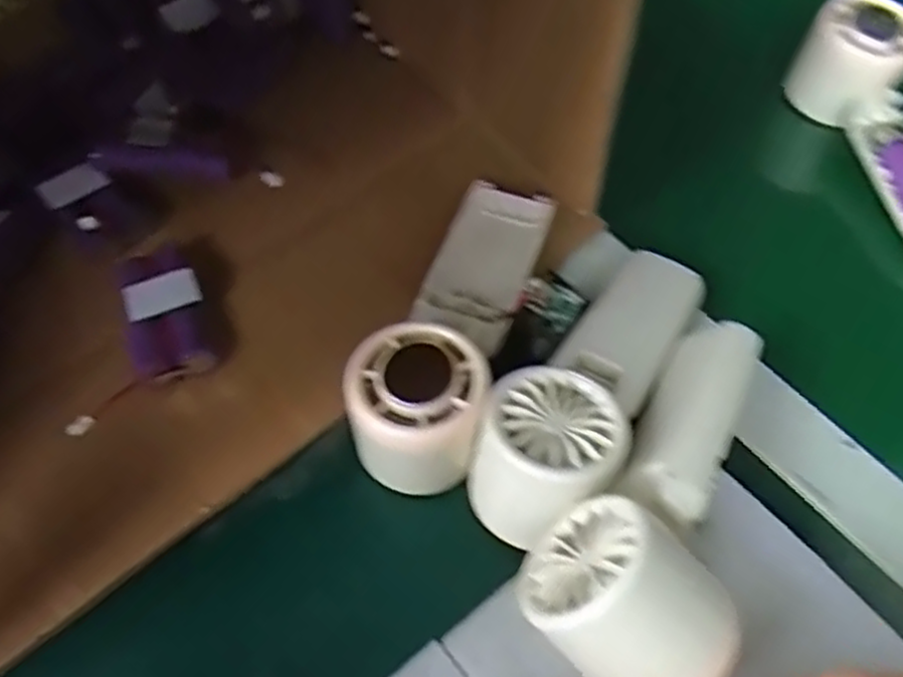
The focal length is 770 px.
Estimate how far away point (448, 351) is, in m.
0.323
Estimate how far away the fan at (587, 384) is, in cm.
34.0
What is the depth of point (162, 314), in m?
0.340
